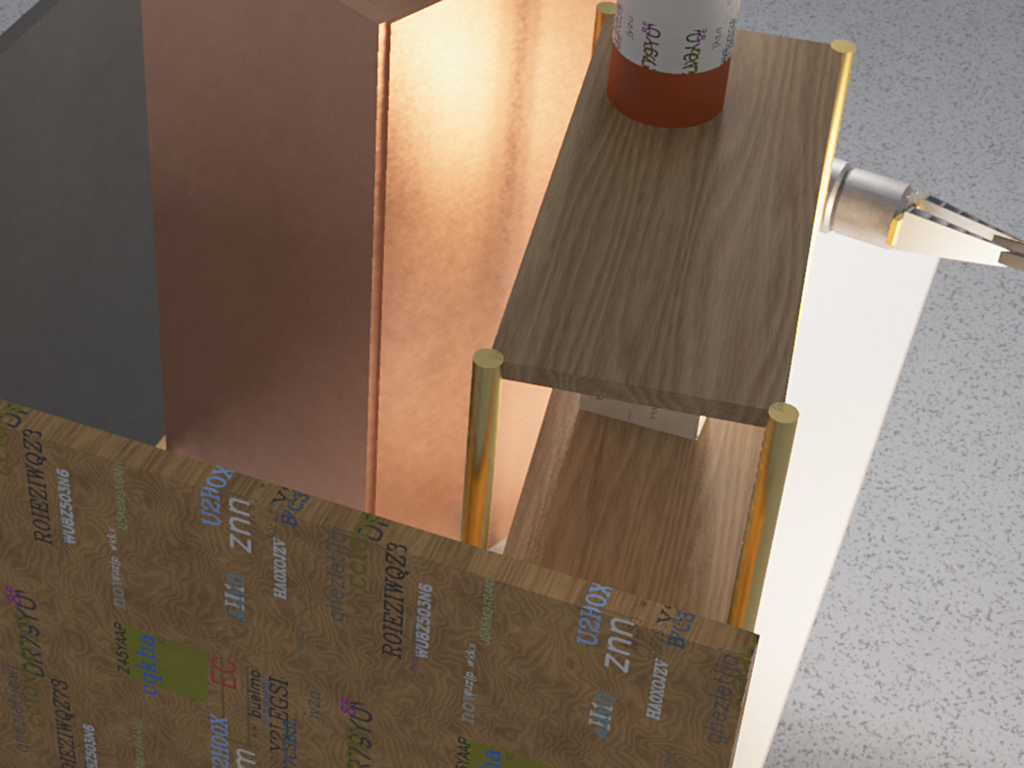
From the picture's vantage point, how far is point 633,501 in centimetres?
142.4

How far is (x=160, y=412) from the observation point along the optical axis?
2.741m

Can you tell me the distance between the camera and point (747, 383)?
111.2 cm

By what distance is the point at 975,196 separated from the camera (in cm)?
345.9

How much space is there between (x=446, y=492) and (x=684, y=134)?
479mm

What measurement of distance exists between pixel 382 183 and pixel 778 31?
2540 mm

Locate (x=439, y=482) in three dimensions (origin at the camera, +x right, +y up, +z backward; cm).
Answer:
(-5.8, -7.9, -165.7)

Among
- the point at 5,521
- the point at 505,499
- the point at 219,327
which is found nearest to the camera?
the point at 5,521

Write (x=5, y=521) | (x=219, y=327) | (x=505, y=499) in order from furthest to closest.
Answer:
(x=505, y=499) > (x=219, y=327) > (x=5, y=521)

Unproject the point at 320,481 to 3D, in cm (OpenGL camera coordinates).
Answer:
(-15.1, -7.7, -163.4)

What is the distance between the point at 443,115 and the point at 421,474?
335mm

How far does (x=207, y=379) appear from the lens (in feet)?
5.557

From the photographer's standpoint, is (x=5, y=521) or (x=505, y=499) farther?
(x=505, y=499)

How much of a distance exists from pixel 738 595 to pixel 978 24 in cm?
293.2

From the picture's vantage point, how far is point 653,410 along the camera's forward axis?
1.471 m

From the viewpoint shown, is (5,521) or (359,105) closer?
(5,521)

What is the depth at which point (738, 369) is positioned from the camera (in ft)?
3.677

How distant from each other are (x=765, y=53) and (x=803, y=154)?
119 mm

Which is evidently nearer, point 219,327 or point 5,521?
point 5,521

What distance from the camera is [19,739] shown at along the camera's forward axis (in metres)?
1.398

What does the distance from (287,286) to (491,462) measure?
1.421ft

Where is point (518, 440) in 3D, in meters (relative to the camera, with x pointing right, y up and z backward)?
(0.005, -0.047, -1.716)

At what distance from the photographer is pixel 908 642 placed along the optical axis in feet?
8.765
